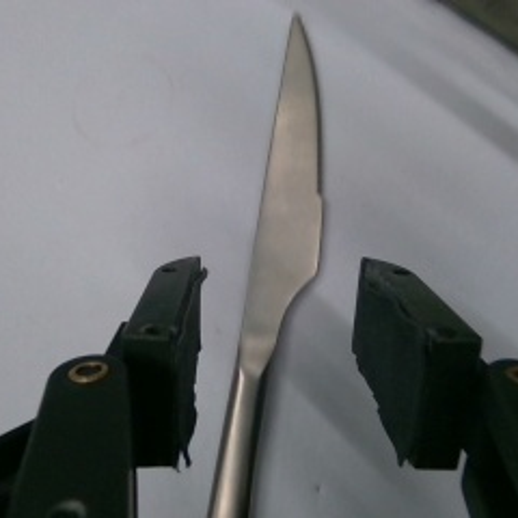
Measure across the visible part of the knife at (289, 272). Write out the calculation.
Actual size ≈ 2.0 cm
Opposite edges: (251, 266), (313, 276)
Size in pixels = √((313 - 251)² + (276 - 266)²) = 63 px
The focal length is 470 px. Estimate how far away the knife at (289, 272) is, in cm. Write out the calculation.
Depth = focal length · actual size / size in pixels = 470 · 2.0 / 63 = 14.9 cm
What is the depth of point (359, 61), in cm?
16.6
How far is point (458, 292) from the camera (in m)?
0.141
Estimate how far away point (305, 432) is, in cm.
13.6
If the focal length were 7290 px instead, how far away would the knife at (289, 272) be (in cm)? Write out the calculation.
Depth = focal length · actual size / size in pixels = 7290 · 2.0 / 63 = 231.4 cm
